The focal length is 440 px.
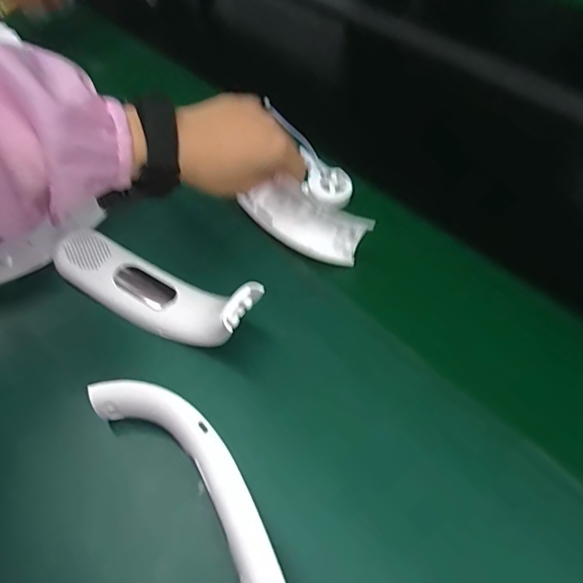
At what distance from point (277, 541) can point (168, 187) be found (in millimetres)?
343

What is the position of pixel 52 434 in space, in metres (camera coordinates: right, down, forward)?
(-0.223, 0.134, 0.394)

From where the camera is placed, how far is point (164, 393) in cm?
28.5

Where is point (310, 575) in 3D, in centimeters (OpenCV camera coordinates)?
(1.6, 26.2, 40.8)

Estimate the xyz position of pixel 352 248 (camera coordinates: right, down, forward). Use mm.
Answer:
(53, -39, 409)

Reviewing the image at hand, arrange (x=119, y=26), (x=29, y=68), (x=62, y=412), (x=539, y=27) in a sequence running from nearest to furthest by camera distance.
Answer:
1. (x=29, y=68)
2. (x=62, y=412)
3. (x=119, y=26)
4. (x=539, y=27)

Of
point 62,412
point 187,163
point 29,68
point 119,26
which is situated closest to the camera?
point 29,68

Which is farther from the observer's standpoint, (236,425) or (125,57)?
(125,57)

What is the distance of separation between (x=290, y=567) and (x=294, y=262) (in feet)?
0.94

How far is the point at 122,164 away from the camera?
28.1 cm

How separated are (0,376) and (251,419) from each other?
0.782 feet

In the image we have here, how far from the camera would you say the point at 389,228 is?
0.79 m

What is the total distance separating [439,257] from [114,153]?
0.63 meters

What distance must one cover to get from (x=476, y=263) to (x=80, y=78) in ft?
2.22

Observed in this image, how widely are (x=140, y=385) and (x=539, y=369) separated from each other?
2.133 feet

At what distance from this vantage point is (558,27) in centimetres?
225.1

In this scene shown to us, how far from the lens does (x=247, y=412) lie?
1.478 feet

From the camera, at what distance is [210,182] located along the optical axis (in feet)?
1.11

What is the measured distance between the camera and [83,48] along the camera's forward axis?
68.1cm

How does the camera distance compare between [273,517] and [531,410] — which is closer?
[273,517]

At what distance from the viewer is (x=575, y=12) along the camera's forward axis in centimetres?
220.2

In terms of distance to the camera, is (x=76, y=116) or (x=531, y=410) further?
(x=531, y=410)

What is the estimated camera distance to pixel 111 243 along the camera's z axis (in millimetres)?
381
